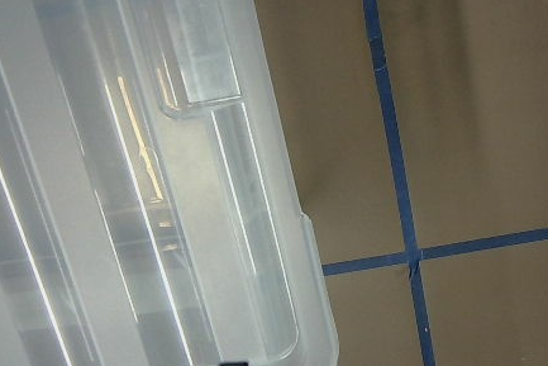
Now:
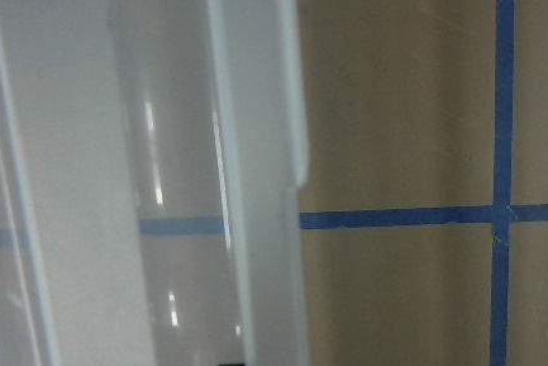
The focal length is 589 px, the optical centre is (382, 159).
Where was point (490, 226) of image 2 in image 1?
out of view
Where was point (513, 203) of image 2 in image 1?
out of view
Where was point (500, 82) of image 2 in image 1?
out of view
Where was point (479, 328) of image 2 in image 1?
out of view
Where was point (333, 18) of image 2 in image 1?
out of view
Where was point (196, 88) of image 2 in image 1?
out of view
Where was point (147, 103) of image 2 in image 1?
out of view
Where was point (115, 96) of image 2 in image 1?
out of view
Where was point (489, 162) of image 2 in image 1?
out of view
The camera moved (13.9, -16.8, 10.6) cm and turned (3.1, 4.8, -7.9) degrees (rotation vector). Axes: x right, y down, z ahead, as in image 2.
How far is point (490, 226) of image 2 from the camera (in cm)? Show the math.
Same point in image 1: out of view, so can't triangulate
Depth by eye ≈ 33.5 cm
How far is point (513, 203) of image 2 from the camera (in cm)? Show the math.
Same point in image 1: out of view, so can't triangulate
Depth by eye ≈ 33.2 cm
